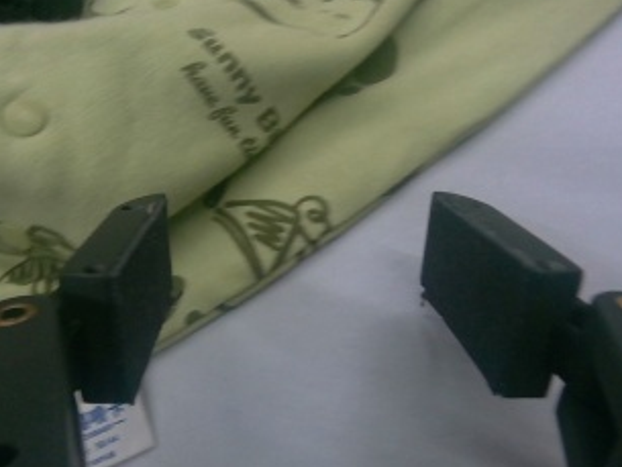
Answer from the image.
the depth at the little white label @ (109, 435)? roughly 95 mm
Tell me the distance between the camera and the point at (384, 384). roughly 100 mm
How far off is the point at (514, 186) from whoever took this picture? roughly 120 mm
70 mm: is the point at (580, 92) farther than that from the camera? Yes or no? yes
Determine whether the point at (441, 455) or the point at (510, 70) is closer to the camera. the point at (441, 455)
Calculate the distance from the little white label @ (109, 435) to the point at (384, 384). roughly 63 mm
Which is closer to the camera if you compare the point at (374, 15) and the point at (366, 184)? the point at (366, 184)
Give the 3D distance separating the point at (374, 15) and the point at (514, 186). roughly 73 mm
